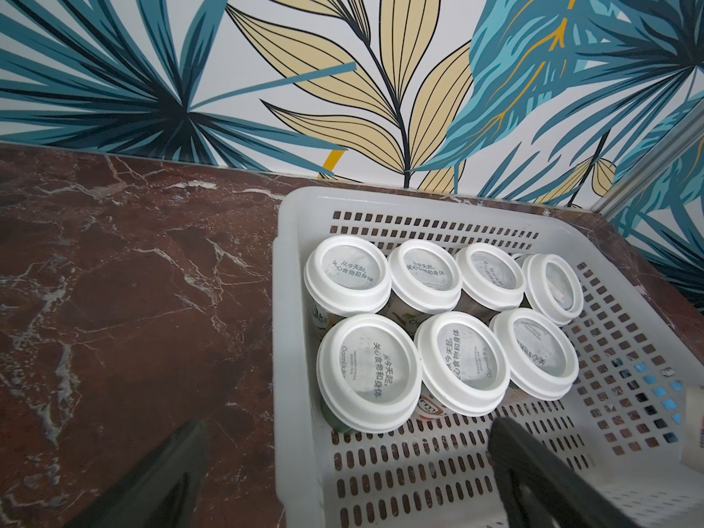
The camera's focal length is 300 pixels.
* **d(the basket @ (289, 297), the point at (462, 172)):** 47.8 cm
* **viewer distance to the basket @ (289, 297):** 18.2 cm
* **viewer distance to the point at (243, 204):** 37.0 cm
* **the point at (246, 54) → the point at (589, 199) length:** 77.2 cm
* **viewer distance to the point at (246, 54):** 34.6 cm
